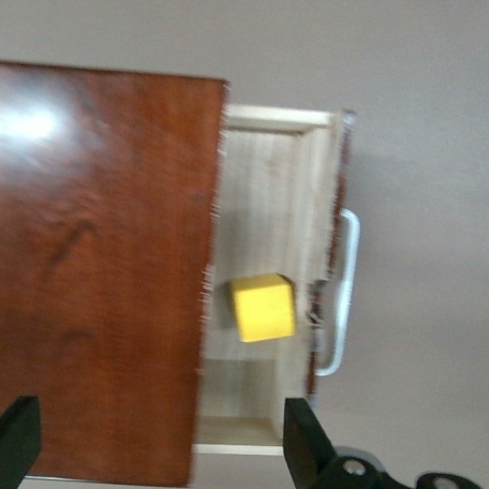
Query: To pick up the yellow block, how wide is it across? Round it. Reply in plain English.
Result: Measured across, the yellow block comes to 5 cm.
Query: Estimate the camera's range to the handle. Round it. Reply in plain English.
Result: The z-distance from the camera to the handle is 53 cm.
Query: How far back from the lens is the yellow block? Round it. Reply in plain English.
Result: The photo places the yellow block at a depth of 39 cm.
